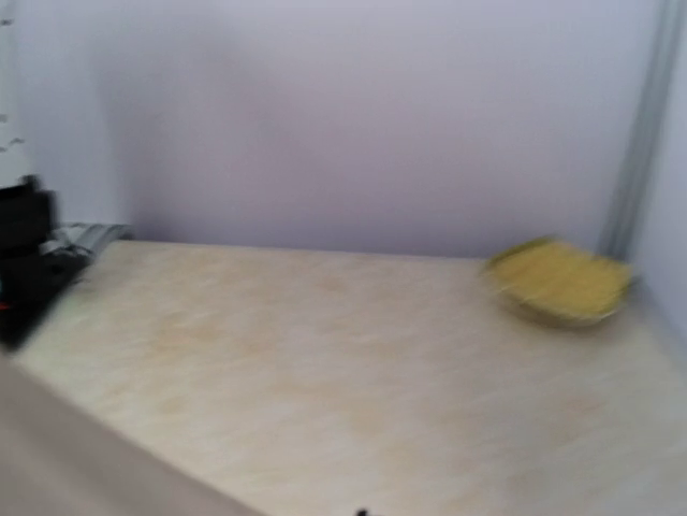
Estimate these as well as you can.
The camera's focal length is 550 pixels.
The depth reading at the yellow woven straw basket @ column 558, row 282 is 67 centimeters.
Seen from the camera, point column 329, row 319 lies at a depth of 58 centimeters.
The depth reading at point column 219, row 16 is 64 centimeters.
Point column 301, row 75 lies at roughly 68 centimeters from the camera.
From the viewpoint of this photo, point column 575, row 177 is 75 centimeters away.
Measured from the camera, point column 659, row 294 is 69 centimeters away.
